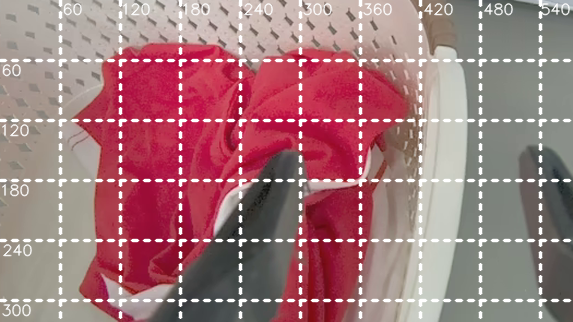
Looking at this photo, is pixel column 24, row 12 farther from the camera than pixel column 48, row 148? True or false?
False.

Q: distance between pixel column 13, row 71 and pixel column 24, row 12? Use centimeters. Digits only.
4.0

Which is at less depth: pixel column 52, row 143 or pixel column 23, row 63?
pixel column 23, row 63

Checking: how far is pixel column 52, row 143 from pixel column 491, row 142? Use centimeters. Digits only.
26.6

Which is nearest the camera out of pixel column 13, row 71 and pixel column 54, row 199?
pixel column 13, row 71

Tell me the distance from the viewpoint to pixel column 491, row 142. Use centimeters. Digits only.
32.8

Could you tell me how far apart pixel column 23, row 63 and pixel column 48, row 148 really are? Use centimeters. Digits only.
6.5

